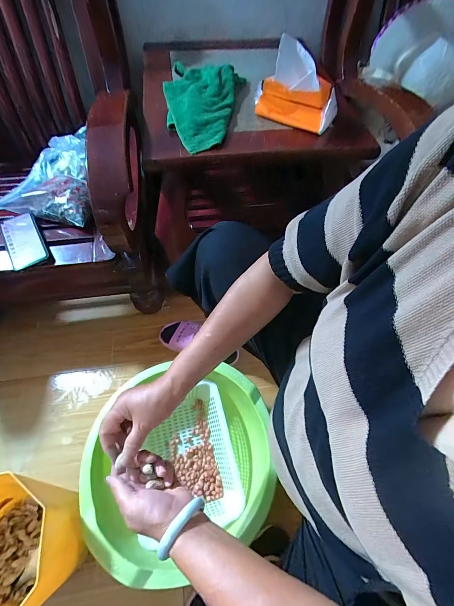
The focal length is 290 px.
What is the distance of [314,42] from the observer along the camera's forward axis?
0.781 metres

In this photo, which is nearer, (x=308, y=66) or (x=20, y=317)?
(x=308, y=66)

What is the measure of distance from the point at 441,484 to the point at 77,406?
32.26 inches

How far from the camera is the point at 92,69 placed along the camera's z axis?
0.830 metres

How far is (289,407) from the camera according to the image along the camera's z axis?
379 millimetres

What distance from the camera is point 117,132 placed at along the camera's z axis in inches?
23.19

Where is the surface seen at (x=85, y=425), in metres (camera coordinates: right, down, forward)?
(-0.370, 0.322, 0.751)

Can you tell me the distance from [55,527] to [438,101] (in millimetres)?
1287

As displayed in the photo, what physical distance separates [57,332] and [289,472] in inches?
31.07

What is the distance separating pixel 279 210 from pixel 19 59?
84.2 centimetres

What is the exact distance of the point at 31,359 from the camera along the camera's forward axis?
845mm

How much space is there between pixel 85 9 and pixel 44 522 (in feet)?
3.471

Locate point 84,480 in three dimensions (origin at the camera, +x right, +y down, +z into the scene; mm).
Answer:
(-269, 334, 540)

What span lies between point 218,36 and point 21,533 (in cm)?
125.6

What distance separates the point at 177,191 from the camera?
0.659 metres

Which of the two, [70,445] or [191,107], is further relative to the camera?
[70,445]

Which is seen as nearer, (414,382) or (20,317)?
(414,382)

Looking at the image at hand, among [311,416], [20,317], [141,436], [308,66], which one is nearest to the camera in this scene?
[311,416]

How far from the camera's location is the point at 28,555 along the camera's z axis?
1.728ft

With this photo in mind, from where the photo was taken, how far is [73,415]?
761 millimetres

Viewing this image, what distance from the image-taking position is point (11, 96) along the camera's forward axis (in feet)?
2.742

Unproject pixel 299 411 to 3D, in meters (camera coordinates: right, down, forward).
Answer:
(0.089, 0.132, 0.349)

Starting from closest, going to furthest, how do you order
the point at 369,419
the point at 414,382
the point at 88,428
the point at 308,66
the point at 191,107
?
the point at 414,382, the point at 369,419, the point at 308,66, the point at 191,107, the point at 88,428
